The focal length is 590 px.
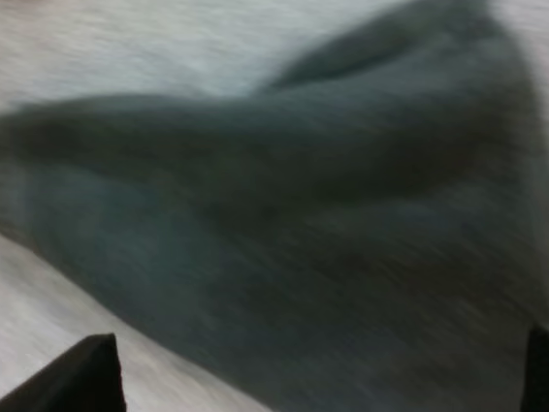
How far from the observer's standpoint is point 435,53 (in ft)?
0.896

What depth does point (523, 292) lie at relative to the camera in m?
0.261

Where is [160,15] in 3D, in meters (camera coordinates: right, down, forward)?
(-0.056, -0.094, 0.295)

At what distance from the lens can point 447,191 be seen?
266 mm

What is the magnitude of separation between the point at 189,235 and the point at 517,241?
0.151 meters

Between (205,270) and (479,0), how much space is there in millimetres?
179

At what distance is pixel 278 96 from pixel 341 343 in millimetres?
121

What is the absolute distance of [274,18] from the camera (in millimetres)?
287

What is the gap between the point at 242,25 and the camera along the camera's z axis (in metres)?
0.289

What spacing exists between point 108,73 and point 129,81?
0.040 feet

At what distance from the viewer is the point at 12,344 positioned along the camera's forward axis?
0.297 m

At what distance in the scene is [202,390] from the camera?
284 millimetres

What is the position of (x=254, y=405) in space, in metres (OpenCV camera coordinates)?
(-0.009, 0.095, 0.281)

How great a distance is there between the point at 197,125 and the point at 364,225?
0.093 metres

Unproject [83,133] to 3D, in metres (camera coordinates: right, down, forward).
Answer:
(-0.093, -0.036, 0.294)

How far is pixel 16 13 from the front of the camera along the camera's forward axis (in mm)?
305

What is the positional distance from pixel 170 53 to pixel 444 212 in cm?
15.3

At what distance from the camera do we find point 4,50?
0.305m
